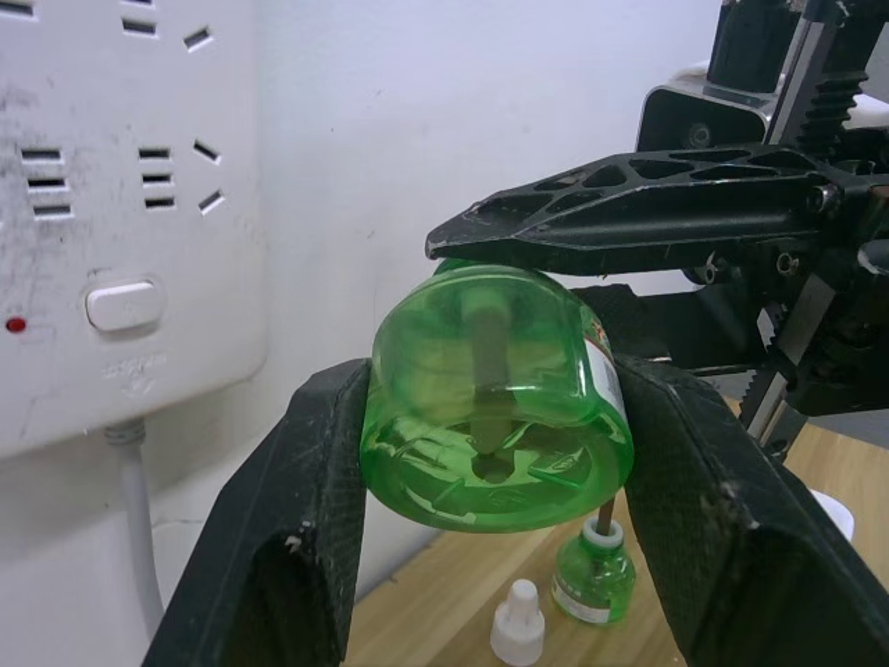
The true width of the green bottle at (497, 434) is 1.5 in.
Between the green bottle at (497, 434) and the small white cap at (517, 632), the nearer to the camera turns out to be the green bottle.
